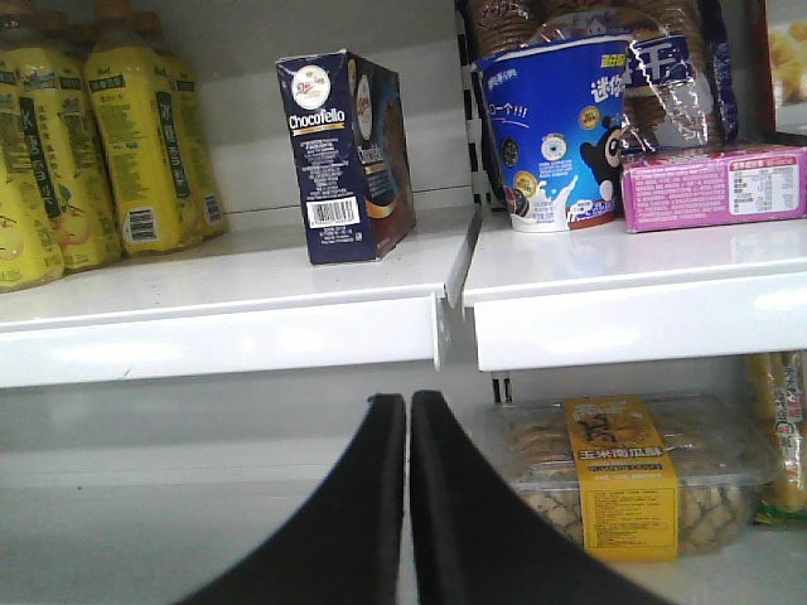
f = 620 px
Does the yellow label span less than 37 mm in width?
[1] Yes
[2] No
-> 2
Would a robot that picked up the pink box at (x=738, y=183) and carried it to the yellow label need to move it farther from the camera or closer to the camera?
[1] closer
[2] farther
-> 2
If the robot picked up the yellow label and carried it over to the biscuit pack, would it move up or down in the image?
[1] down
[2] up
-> 2
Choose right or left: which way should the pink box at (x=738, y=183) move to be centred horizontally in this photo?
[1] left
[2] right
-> 1
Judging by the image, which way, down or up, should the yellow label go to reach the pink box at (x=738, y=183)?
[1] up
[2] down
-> 1
